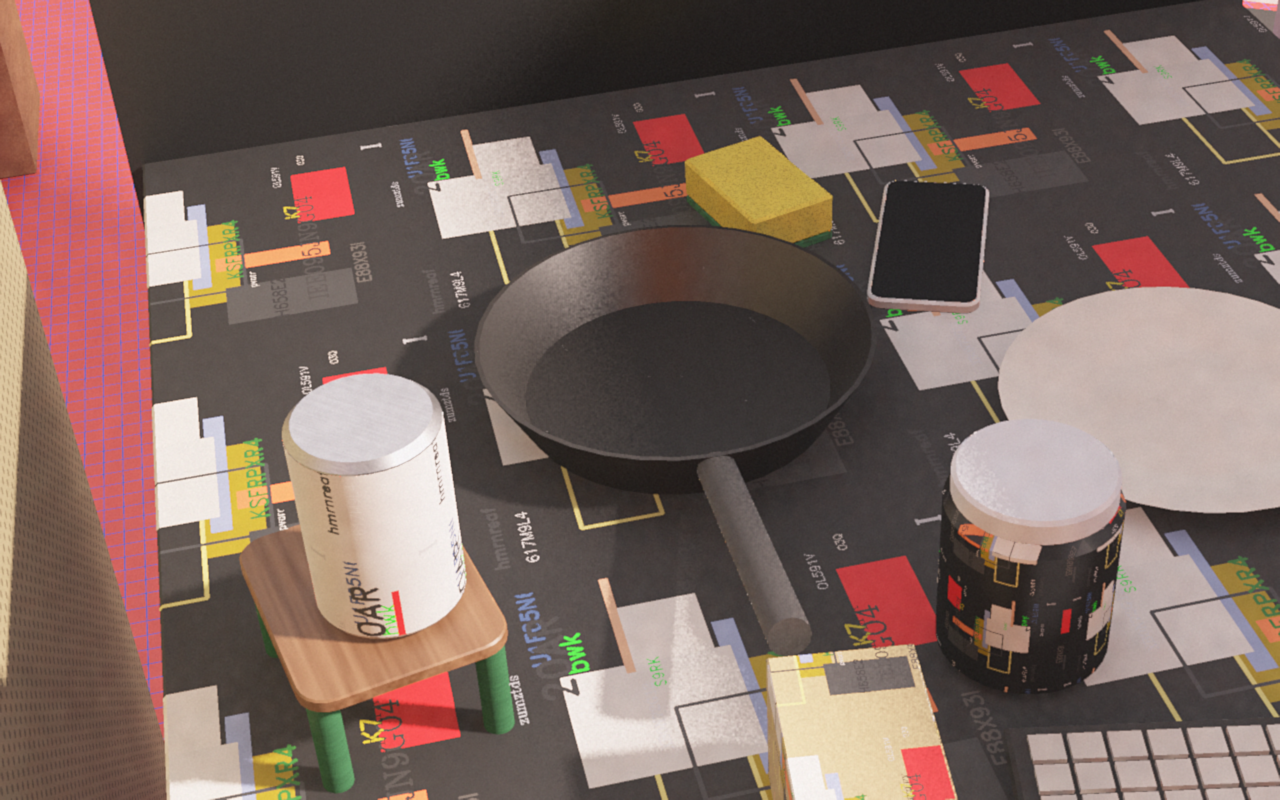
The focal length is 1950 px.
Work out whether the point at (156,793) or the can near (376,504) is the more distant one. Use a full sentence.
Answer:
As for the point at (156,793) and the can near (376,504), the farther away is the point at (156,793).
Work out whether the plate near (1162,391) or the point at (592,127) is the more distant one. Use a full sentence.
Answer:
As for the plate near (1162,391) and the point at (592,127), the farther away is the point at (592,127).
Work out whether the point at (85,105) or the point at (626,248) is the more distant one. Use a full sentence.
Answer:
As for the point at (85,105) and the point at (626,248), the farther away is the point at (85,105).
